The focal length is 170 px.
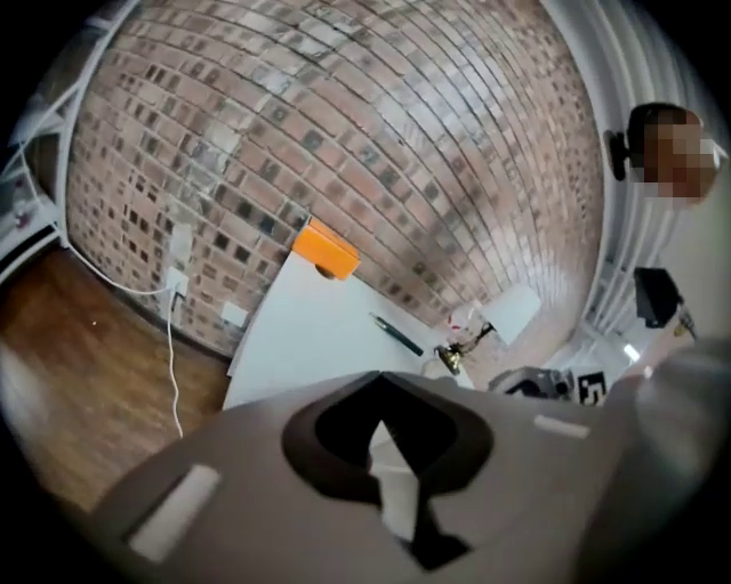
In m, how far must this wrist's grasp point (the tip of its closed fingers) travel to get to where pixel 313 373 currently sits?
0.122

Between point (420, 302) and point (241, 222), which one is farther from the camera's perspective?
point (420, 302)

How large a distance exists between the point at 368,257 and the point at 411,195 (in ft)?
0.732

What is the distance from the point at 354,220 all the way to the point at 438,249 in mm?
298

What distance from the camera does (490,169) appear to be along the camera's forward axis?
1.388 feet

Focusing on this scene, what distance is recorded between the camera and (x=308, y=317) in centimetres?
26.1

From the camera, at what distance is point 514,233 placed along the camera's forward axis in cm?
58.0

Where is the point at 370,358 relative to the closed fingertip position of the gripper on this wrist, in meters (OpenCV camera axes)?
(-0.007, 0.071, 0.188)

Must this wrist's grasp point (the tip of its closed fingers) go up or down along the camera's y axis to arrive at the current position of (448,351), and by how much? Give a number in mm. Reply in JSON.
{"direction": "down", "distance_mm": 172}

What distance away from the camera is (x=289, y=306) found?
24.6cm

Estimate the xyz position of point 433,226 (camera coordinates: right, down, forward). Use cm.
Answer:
(20.1, -20.3, 51.0)

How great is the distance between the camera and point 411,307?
0.687 metres

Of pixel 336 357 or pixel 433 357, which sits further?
pixel 433 357

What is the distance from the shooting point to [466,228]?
0.533 meters

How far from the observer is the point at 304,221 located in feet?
1.415

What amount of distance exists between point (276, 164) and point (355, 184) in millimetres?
206

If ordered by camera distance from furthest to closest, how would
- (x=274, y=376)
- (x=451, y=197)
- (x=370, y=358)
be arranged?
(x=451, y=197), (x=370, y=358), (x=274, y=376)

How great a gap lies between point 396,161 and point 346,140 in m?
0.139

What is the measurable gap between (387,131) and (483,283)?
0.699m

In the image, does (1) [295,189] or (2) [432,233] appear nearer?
(1) [295,189]

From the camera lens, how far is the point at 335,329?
291 millimetres

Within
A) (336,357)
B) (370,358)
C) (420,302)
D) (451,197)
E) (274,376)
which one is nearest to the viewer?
(274,376)

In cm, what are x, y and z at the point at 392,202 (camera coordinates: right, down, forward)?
(6.2, -24.6, 44.9)

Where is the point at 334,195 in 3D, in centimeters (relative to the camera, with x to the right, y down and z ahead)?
(-9.4, -24.7, 41.1)

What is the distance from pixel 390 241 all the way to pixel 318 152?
12.38 inches

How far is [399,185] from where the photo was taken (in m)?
0.425

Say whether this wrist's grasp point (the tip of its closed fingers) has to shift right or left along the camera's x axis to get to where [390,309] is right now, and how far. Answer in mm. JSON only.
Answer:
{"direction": "right", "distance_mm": 59}
